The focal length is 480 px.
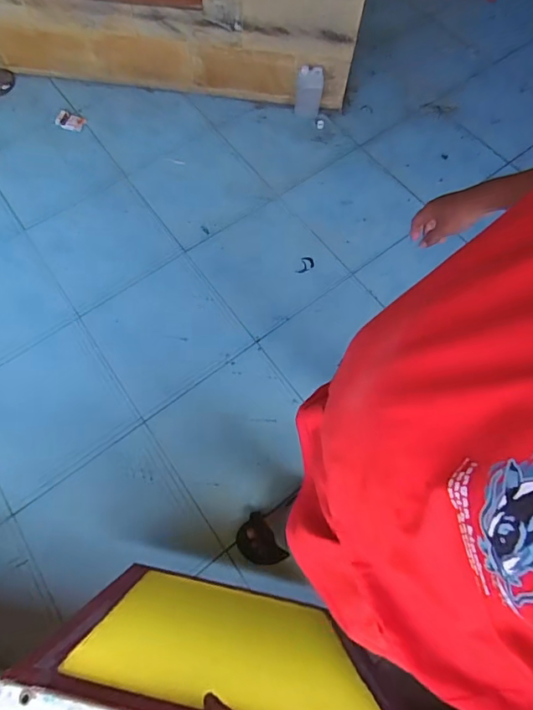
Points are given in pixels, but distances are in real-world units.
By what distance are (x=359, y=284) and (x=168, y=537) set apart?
3.022ft

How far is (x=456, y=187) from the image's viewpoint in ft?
5.621

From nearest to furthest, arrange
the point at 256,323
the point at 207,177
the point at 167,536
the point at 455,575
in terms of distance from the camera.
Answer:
the point at 455,575 < the point at 167,536 < the point at 256,323 < the point at 207,177

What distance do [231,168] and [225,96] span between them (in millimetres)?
330

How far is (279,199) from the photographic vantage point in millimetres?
1703

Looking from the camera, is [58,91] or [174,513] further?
[58,91]

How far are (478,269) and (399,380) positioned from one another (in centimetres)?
8.8

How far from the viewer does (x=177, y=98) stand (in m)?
1.760

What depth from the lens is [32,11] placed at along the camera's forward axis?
151.0 centimetres

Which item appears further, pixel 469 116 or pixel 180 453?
pixel 469 116

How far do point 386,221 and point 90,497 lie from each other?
1.245 m

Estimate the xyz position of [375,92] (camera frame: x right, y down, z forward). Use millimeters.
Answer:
(453, -1091, 1861)

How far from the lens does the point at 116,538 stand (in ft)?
4.243

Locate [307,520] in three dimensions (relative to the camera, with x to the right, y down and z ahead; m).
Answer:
(0.043, 0.172, 0.565)

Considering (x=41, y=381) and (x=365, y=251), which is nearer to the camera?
(x=41, y=381)

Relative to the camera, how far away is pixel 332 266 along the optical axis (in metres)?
1.595

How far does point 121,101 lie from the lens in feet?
5.748

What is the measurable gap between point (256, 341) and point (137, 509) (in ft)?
1.837

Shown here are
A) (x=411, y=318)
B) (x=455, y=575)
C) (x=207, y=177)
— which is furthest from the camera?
(x=207, y=177)

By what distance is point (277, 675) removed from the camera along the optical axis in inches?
28.22

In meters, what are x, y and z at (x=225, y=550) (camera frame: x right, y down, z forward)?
(-0.106, 0.478, 1.326)

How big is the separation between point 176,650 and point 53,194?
1.467m

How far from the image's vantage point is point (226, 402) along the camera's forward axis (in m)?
1.452
